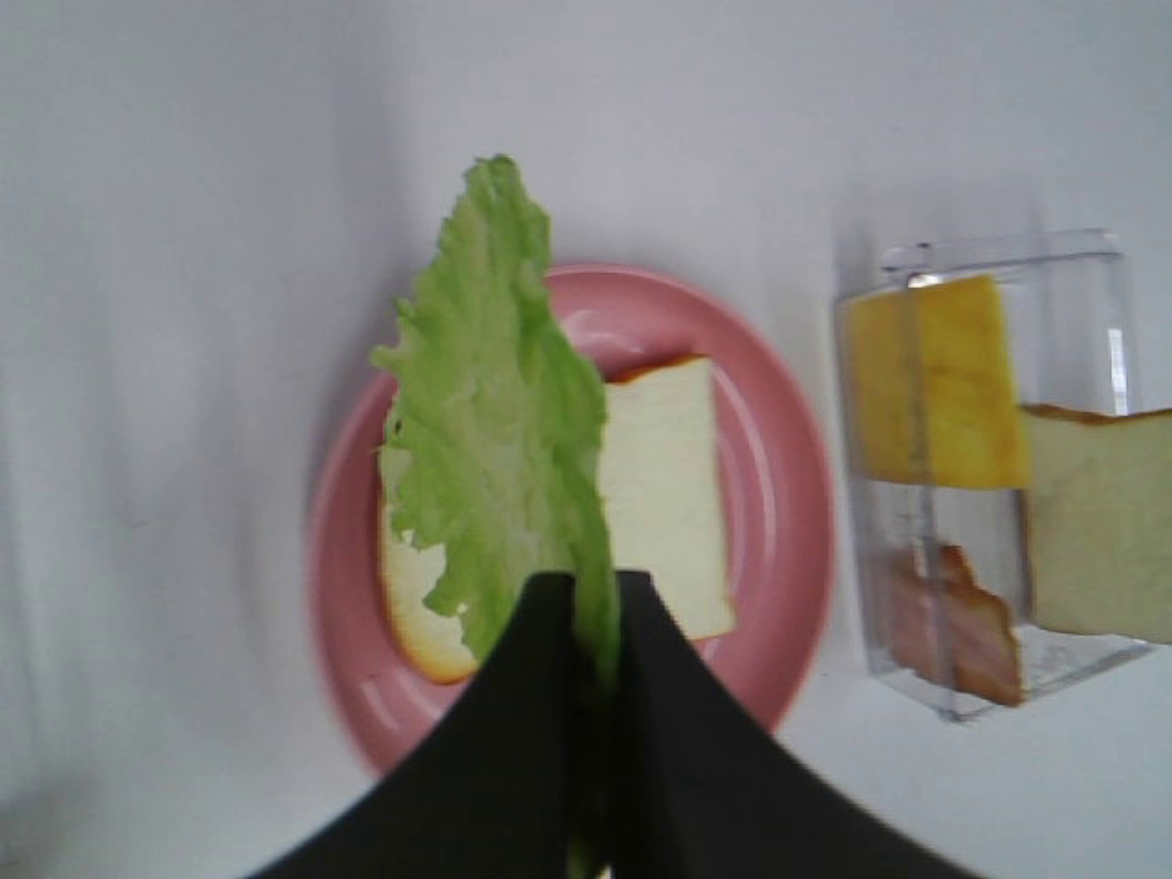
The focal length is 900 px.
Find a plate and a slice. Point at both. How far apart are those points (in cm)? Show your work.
Plate: at (625, 315), depth ≈ 34.4 cm
Slice: at (1101, 493), depth ≈ 41.1 cm
Offset in the image plane ≈ 23.0 cm
Depth offset = 41.1 - 34.4 = 6.7 cm
Straight-line distance = √(offset in the image plane² + depth offset²) = √(23.0² + 6.7²) = 24.0 cm
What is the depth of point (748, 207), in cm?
38.8
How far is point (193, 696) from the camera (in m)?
0.292
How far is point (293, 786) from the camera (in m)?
0.304
